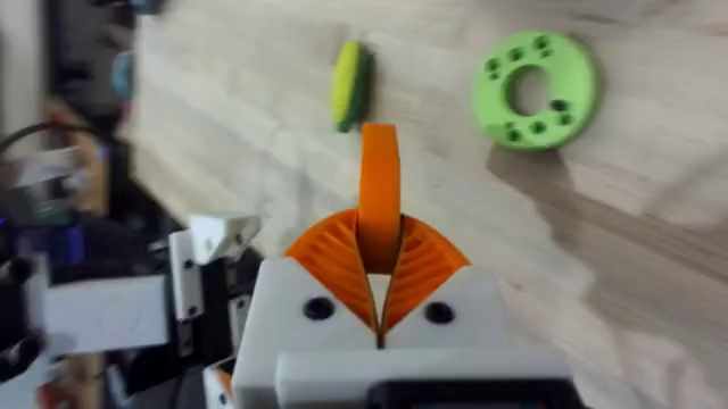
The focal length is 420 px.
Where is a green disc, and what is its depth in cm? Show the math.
Position in the image: (544, 50)
Opposite edges: (473, 90), (596, 90)
Span in pixels = 596 - 473 = 123 px
Actual span: about 8.8 cm
Depth = focal length * actual span / span in pixels = 420 * 8.8 / 123 = 30.0 cm
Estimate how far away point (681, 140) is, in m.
0.27
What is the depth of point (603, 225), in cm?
29.8
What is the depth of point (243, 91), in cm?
58.4
